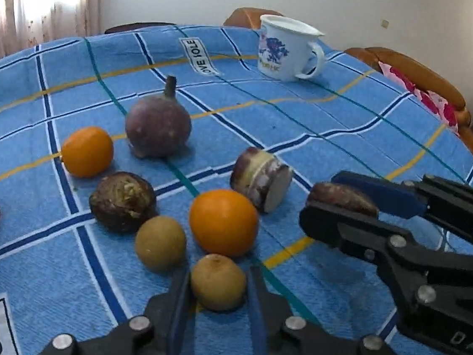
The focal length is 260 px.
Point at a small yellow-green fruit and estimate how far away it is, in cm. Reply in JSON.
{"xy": [217, 279], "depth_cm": 10.7}
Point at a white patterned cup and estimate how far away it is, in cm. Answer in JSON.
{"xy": [287, 46], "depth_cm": 31.4}
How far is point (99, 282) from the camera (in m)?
0.118
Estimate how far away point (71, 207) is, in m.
0.147
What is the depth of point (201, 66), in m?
0.348
